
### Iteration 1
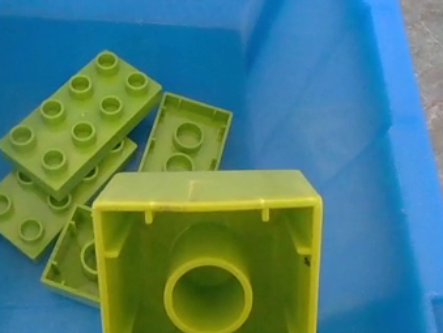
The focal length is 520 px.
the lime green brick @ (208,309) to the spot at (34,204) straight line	13.5 cm.
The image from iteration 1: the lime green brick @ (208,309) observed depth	8.3 cm.
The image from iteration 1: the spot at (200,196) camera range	7.6 cm.

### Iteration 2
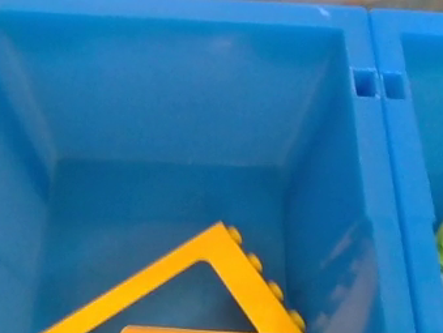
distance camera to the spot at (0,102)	19.7 cm.
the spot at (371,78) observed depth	18.9 cm.
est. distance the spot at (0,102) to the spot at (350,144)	13.2 cm.

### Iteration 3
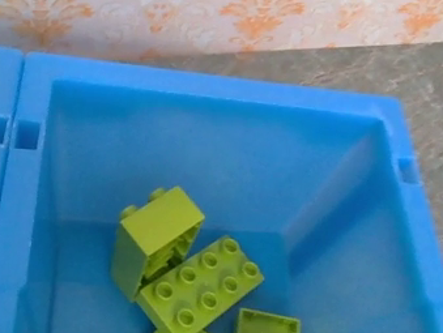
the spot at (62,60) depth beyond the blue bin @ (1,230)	3.9 cm.
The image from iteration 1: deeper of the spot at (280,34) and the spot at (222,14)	The spot at (222,14).
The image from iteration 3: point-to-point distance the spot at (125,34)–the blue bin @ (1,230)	21.1 cm.

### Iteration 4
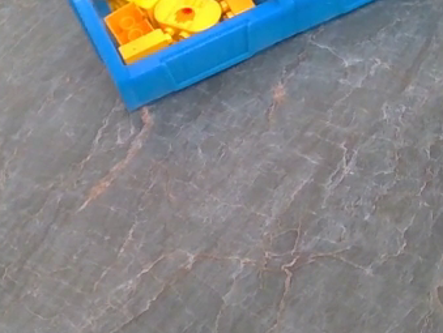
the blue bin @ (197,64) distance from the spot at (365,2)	15.3 cm.
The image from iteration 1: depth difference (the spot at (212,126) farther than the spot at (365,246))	9.2 cm.
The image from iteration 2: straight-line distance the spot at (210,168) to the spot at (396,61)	12.2 cm.
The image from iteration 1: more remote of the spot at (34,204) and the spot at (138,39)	The spot at (138,39).
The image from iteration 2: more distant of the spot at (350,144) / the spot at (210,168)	The spot at (210,168).
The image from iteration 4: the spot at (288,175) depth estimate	38.4 cm.
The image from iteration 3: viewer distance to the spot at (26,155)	16.4 cm.
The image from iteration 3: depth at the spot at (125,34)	33.2 cm.
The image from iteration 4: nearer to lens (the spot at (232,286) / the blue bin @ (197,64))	The spot at (232,286).
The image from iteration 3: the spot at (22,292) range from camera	14.5 cm.
